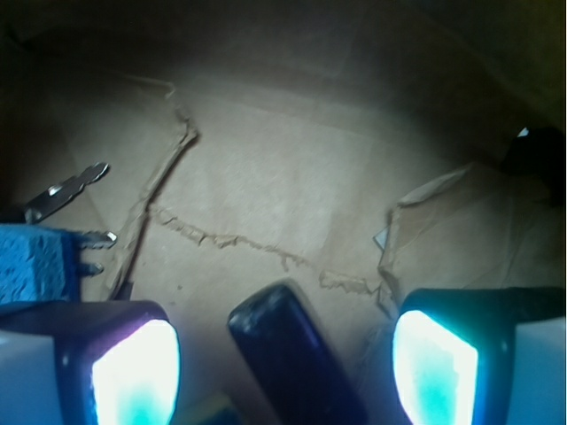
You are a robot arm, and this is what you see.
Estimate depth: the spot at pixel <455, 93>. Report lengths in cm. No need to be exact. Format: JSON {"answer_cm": 12}
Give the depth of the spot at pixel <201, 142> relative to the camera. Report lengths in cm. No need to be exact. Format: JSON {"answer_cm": 13}
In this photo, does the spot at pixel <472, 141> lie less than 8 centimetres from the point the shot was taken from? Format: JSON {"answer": false}
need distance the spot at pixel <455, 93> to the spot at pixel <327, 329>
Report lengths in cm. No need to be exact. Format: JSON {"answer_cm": 11}
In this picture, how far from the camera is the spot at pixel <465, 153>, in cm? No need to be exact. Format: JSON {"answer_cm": 13}
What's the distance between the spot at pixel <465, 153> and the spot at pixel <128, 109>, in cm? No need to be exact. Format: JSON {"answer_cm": 15}
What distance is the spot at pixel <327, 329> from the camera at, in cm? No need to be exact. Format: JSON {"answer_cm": 12}
